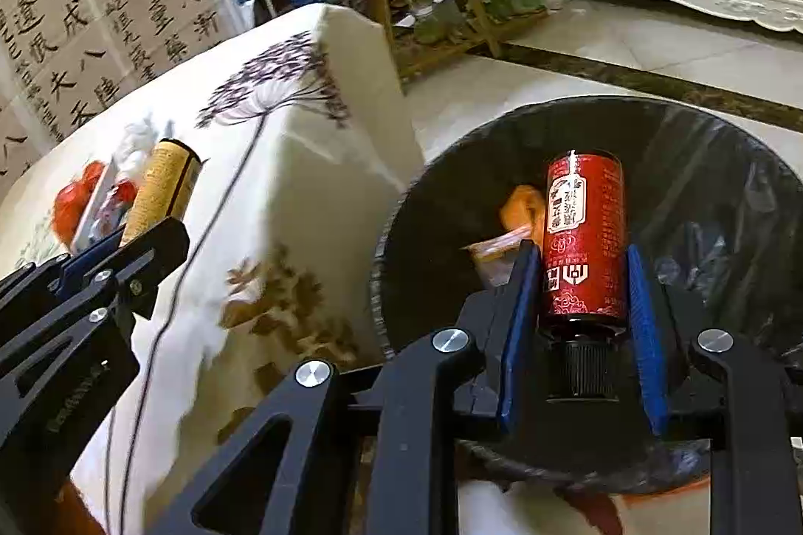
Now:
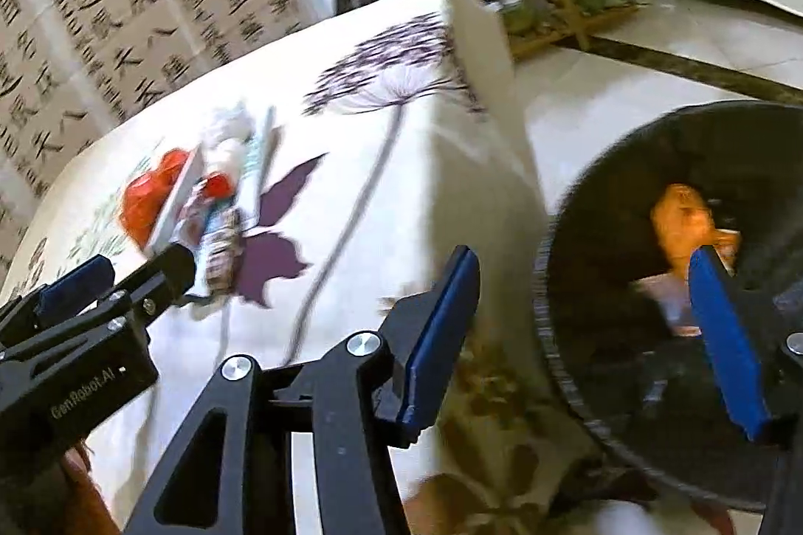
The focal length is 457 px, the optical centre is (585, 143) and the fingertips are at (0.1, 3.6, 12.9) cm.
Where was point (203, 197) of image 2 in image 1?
[115, 201]
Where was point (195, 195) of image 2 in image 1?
[108, 200]
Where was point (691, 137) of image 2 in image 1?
[534, 134]
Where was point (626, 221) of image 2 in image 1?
[471, 215]
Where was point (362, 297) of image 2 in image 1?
[217, 270]
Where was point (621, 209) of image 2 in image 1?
[466, 204]
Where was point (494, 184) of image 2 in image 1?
[350, 181]
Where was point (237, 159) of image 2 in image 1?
[141, 167]
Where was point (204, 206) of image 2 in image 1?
[116, 209]
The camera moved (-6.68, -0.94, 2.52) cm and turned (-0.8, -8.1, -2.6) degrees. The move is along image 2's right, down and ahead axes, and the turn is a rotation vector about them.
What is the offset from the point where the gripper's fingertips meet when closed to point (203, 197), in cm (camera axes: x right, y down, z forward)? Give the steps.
In image 1: (115, 201)
Lens distortion: too large to triangulate
Depth by eye ≈ 19.7 cm
Right of the camera ≈ -22.5 cm
Down from the camera ≈ 3.2 cm
From the fingertips = (right, down, depth) - fingertips = (-22.5, 3.2, 19.7) - (0.1, 3.6, 12.9) = (-22.6, -0.4, 6.8) cm
Between the fingers? no
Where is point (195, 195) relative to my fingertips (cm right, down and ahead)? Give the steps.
In image 1: (108, 200)
Lens distortion: too large to triangulate
Depth by eye ≈ 19.2 cm
Right of the camera ≈ -22.8 cm
Down from the camera ≈ 3.1 cm
From the fingertips = (right, down, depth) - fingertips = (-22.8, 3.1, 19.2) - (0.1, 3.6, 12.9) = (-22.9, -0.5, 6.3) cm
Between the fingers? no
